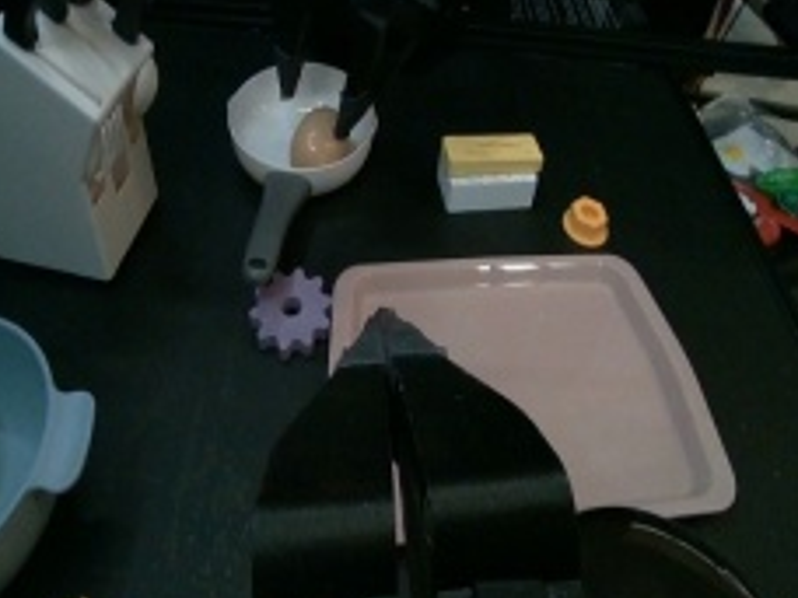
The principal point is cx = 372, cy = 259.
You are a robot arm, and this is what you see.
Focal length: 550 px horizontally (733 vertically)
Please state where the purple gear is relative to the camera as three numbers (x, y, z) in meters, using axes x right, y up, z backward.
(-0.050, -0.028, -0.340)
Estimate where the egg is relative to the camera in 3D, returning x, y, z in meters with axes x right, y up, z backward.
(-0.031, 0.068, -0.401)
